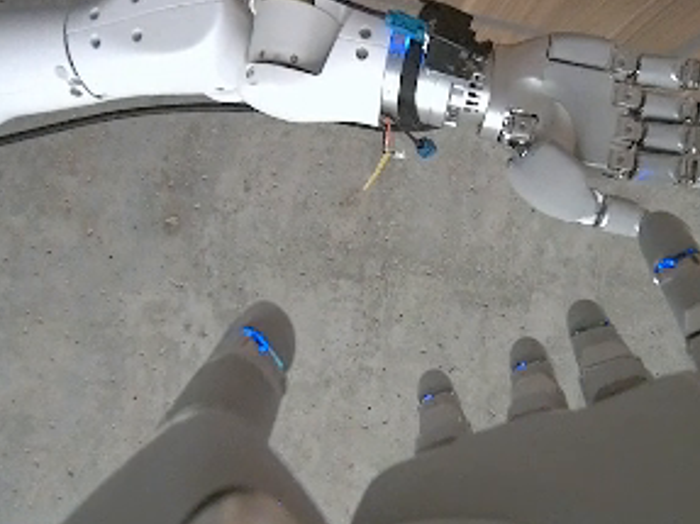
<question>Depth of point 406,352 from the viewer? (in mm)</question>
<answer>Its depth is about 831 millimetres.</answer>
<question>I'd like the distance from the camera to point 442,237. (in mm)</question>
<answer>Looks like 838 millimetres.</answer>
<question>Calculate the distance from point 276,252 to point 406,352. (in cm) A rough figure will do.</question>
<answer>It's about 24 centimetres.</answer>
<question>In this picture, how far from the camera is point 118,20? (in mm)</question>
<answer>It's roughly 376 millimetres from the lens.</answer>
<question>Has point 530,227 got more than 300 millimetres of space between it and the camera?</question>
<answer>Yes</answer>
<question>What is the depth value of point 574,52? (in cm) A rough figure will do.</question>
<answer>That's 36 centimetres.</answer>
